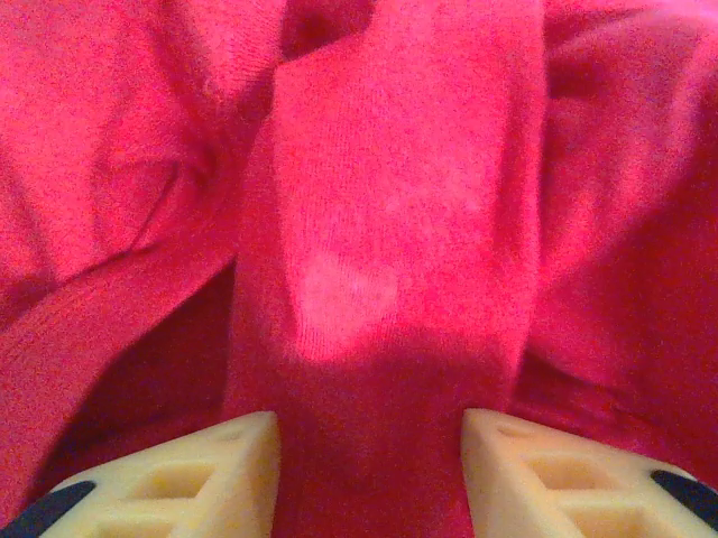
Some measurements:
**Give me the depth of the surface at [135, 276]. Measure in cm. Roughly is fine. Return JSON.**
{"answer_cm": 10}

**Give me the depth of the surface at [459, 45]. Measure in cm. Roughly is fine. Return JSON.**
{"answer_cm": 9}

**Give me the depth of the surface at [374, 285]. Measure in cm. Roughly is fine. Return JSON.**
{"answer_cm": 8}

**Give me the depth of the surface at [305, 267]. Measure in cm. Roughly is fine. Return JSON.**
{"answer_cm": 8}

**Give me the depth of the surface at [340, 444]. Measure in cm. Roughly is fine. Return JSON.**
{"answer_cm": 9}

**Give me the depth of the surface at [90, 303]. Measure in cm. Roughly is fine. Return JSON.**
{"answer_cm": 9}

